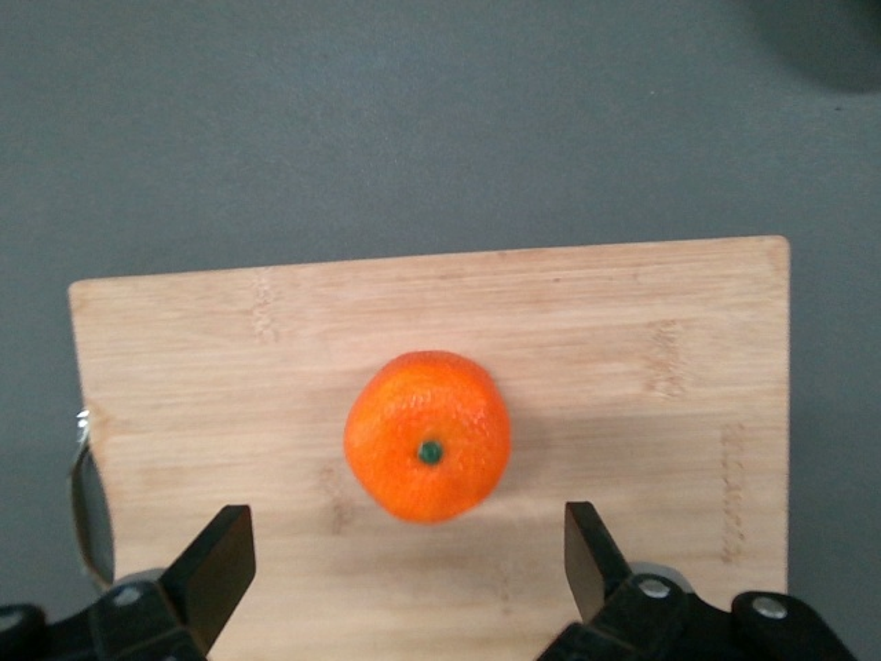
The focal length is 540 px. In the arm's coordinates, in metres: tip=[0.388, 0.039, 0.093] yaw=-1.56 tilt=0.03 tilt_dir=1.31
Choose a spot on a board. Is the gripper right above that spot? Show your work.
Board: at (620, 358)
Going straight down, the gripper lands at: (419, 497)
Offset right in the image ≈ 0.088 m
Offset up in the image ≈ 0.044 m
Image right, in the arm's axes = (cos(yaw), sin(yaw)) = (cos(-1.56), sin(-1.56)) = (0.011, -1.000)
Image up, in the arm's axes = (-sin(yaw), cos(yaw)) = (1.000, 0.011)
Move = offset right * image right + offset up * image up = 0.088 * (0.011, -1.000) + 0.044 * (1.000, 0.011) = (0.045, -0.088) m
Target = tip + move = (0.388, 0.039) + (0.045, -0.088) = (0.433, -0.049) m
Length of the move = sqrt(0.045^2 + (-0.088)^2) = 0.099 m
Lined up (within 0.02 m)? 0.099 >= 0.02, so no
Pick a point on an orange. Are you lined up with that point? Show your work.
Orange: at (427, 435)
Going straight down, the gripper lands at: (419, 497)
Offset right in the image ≈ 0.003 m
Offset up in the image ≈ 0.023 m
Image right, in the arm's axes = (cos(yaw), sin(yaw)) = (cos(-1.56), sin(-1.56)) = (0.011, -1.000)
Image up, in the arm's axes = (-sin(yaw), cos(yaw)) = (1.000, 0.011)
Move = offset right * image right + offset up * image up = 0.003 * (0.011, -1.000) + 0.023 * (1.000, 0.011) = (0.023, -0.003) m
Target = tip + move = (0.388, 0.039) + (0.023, -0.003) = (0.411, 0.036) m
Length of the move = sqrt(0.023^2 + (-0.003)^2) = 0.023 m
Lined up (within 0.02 m)? 0.023 >= 0.02, so no
